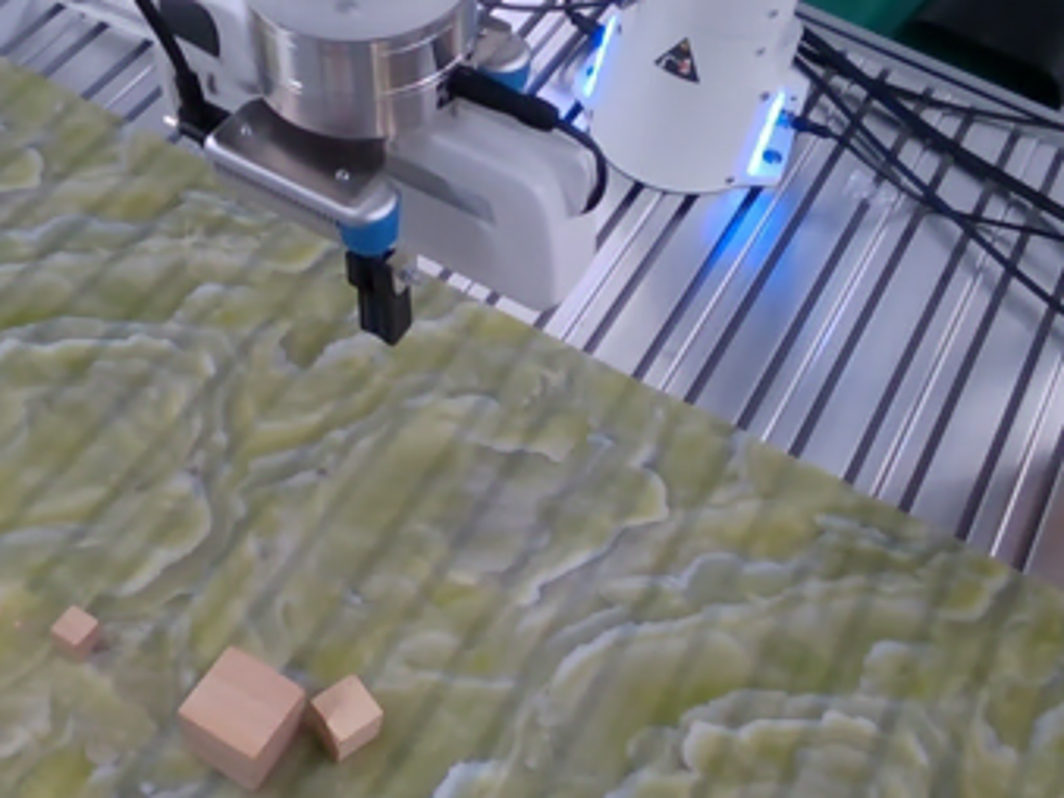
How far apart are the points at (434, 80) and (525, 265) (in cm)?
8.3
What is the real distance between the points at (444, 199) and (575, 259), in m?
0.057
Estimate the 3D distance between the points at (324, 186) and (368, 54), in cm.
11.2
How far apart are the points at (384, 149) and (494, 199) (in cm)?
4.8
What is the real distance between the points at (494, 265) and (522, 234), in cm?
2.9
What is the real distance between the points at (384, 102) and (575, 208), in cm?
8.3
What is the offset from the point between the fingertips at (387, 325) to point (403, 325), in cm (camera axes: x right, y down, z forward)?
0.8, 0.0, -0.9
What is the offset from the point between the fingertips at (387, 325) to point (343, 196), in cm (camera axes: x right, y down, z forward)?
-1.4, -5.1, -9.3
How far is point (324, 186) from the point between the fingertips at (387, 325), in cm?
10.8
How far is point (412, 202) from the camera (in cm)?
56.7
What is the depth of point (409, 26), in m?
0.488
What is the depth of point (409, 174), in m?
0.559
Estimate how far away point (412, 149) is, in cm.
54.2
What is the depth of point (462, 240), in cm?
56.5
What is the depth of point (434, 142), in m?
0.536
